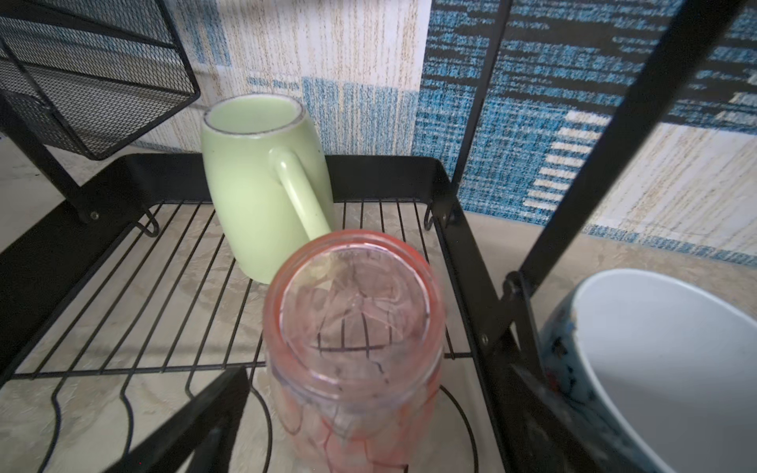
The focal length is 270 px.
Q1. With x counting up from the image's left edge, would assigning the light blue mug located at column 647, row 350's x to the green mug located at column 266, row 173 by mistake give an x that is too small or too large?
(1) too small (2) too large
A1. (2)

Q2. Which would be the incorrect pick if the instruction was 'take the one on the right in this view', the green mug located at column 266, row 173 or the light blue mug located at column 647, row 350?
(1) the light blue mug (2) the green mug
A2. (2)

